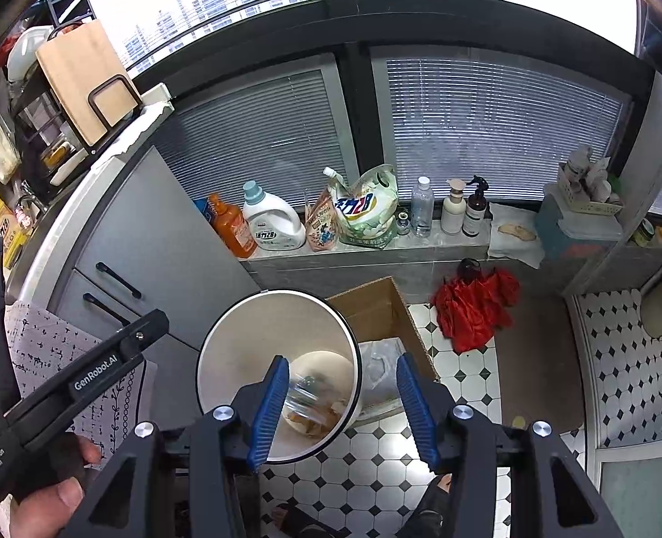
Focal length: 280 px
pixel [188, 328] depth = 61.9 centimeters.
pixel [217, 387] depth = 37.7 centimeters.
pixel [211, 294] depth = 72.2 centimeters.
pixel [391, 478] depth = 74.2 centimeters.
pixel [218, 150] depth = 69.7 centimeters.
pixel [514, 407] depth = 76.1 centimeters.
